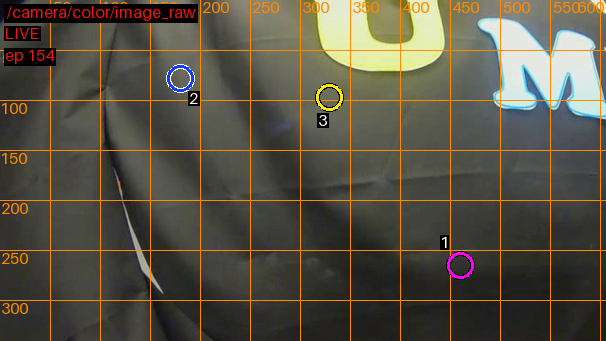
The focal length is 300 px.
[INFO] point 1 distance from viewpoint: 62 cm
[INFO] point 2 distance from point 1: 83 cm
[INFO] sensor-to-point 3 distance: 61 cm
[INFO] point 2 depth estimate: 58 cm
